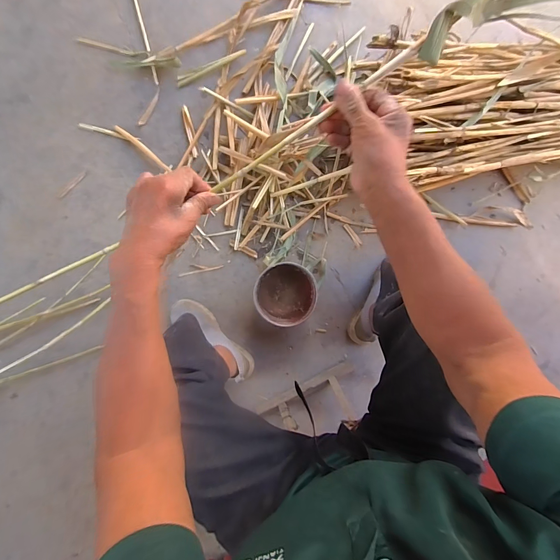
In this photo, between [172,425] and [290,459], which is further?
[290,459]

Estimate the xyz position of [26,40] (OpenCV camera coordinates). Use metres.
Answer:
(-0.633, -0.597, 0.793)

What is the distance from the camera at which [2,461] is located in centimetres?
88.0

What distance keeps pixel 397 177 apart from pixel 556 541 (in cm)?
31.2

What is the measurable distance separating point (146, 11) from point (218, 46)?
0.191 m

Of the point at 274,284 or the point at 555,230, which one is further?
the point at 555,230

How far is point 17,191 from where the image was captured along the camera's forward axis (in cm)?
82.1

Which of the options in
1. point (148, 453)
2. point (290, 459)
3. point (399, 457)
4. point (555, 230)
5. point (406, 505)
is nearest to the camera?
point (406, 505)

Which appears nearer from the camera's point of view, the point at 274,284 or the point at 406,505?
the point at 406,505

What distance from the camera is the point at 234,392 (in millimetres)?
881

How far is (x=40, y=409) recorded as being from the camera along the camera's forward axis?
2.875ft

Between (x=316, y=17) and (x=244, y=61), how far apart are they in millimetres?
228

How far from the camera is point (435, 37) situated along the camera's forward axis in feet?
1.091

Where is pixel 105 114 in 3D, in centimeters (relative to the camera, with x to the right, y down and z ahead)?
(-45.3, -42.9, 82.5)

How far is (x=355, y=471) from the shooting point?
1.152 feet

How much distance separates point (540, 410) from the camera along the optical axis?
0.264 metres

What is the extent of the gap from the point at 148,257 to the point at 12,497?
1.028m

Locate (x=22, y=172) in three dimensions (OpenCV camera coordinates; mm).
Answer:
(-667, -277, 823)

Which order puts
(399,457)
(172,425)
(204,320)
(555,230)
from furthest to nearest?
(555,230), (204,320), (399,457), (172,425)

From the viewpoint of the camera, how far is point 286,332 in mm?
897

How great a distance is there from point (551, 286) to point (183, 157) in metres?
1.184

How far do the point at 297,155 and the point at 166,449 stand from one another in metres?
0.678

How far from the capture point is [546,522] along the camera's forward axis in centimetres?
21.1
